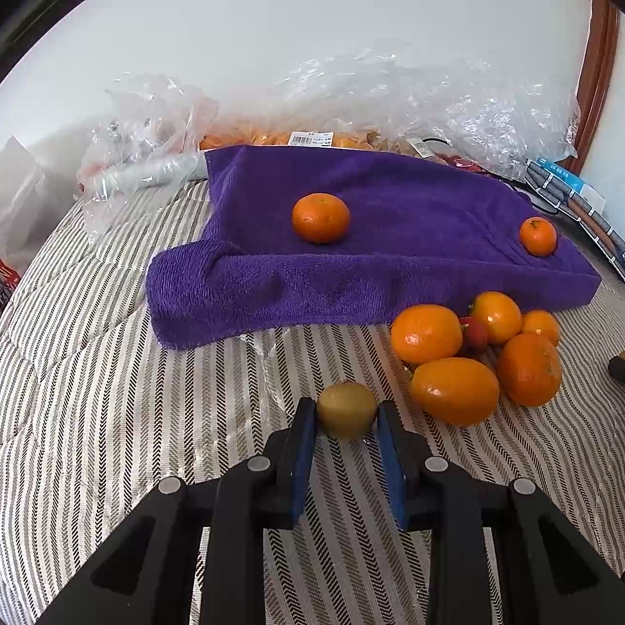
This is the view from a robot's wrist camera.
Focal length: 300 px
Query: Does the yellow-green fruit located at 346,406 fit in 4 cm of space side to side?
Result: yes
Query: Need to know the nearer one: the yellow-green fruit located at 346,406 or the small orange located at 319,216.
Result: the yellow-green fruit
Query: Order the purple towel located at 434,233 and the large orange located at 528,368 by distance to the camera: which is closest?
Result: the large orange
